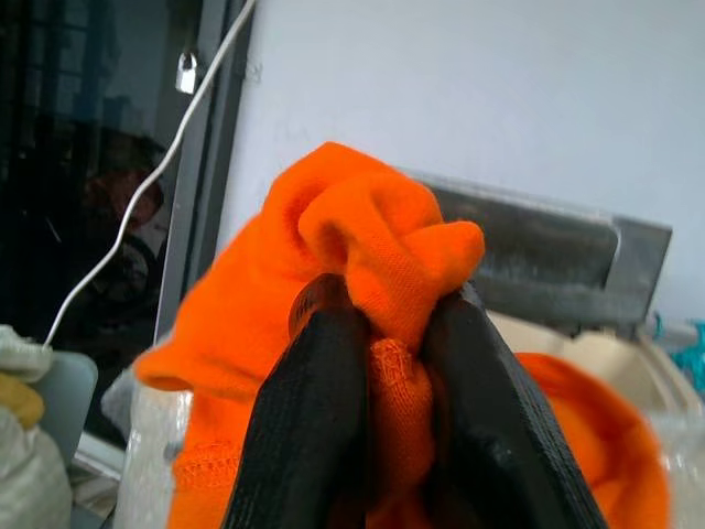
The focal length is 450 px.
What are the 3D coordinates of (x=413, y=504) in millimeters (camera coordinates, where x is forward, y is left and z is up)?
(66, -8, -37)

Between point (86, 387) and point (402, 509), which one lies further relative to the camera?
point (86, 387)

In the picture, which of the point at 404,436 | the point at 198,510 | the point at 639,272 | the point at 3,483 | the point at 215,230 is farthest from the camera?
the point at 215,230

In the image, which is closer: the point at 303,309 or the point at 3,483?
the point at 303,309

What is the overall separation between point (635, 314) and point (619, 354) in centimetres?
5.5

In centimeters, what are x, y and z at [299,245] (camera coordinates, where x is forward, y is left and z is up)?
(9.3, 1.2, 0.2)

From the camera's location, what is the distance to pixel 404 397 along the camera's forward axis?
0.065m

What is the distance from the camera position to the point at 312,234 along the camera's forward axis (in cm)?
8.6

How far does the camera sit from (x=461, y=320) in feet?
0.225

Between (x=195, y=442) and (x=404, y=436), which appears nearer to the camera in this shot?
(x=404, y=436)

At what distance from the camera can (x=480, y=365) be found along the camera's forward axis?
0.200ft

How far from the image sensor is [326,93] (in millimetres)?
878

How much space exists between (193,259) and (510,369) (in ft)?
3.225

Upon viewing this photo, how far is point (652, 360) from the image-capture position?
574 mm

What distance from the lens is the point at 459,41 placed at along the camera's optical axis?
0.806m

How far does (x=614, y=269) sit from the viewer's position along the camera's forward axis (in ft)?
1.935

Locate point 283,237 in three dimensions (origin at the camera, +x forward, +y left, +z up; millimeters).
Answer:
(95, 15, 4)

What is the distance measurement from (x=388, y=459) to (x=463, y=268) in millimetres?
32

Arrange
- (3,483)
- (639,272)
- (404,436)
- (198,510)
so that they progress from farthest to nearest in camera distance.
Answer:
(639,272), (3,483), (198,510), (404,436)

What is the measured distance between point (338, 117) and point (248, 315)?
0.829 m

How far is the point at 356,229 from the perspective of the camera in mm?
75

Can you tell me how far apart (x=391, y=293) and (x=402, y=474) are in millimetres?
27
